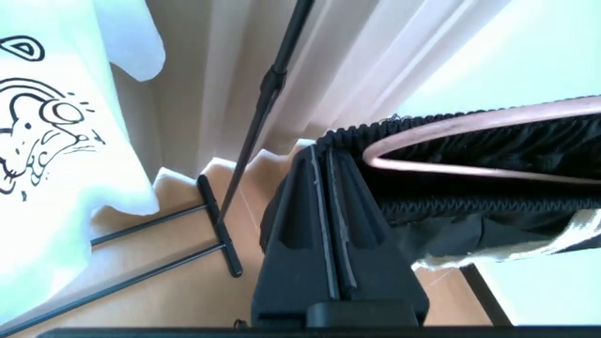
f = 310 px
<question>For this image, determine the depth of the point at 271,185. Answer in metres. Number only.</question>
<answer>1.356</answer>
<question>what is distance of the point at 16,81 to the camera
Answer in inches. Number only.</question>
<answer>13.2</answer>
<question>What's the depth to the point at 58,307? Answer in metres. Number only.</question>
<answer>0.909</answer>
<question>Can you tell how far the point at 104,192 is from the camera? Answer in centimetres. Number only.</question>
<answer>63.3</answer>
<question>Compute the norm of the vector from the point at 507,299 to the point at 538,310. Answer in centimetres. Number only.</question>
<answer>11.7</answer>
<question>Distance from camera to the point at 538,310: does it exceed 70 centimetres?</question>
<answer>yes</answer>
